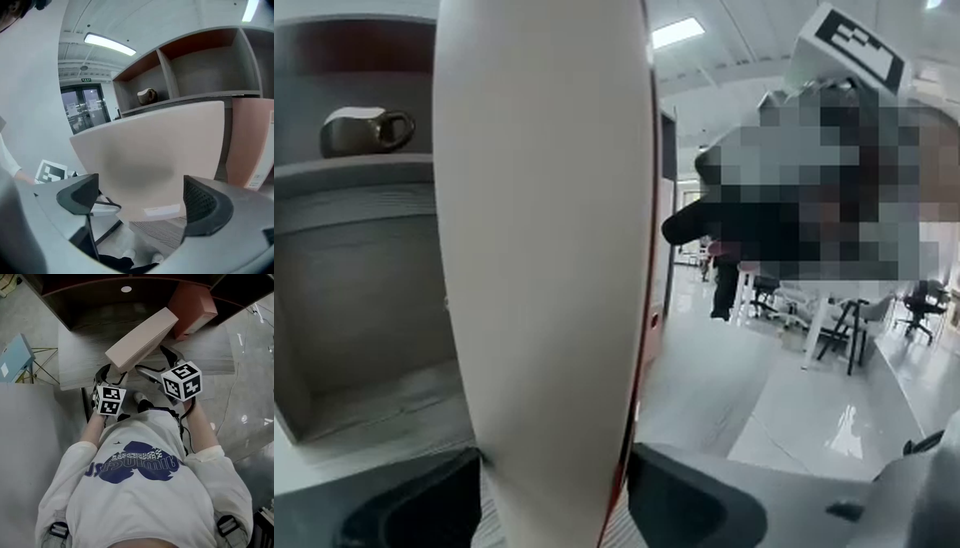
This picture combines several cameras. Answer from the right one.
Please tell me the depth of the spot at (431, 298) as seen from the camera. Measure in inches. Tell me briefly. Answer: From the viewpoint of this photo, the spot at (431, 298) is 14.0 in away.
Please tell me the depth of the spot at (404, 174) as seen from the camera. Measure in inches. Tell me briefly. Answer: From the viewpoint of this photo, the spot at (404, 174) is 10.2 in away.
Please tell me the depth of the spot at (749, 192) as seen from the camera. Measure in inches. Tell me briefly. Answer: From the viewpoint of this photo, the spot at (749, 192) is 3.7 in away.
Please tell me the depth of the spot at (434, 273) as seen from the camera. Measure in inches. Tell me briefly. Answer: From the viewpoint of this photo, the spot at (434, 273) is 14.2 in away.
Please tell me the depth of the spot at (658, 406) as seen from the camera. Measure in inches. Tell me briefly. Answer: From the viewpoint of this photo, the spot at (658, 406) is 12.4 in away.
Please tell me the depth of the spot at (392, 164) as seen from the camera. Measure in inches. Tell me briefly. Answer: From the viewpoint of this photo, the spot at (392, 164) is 8.4 in away.
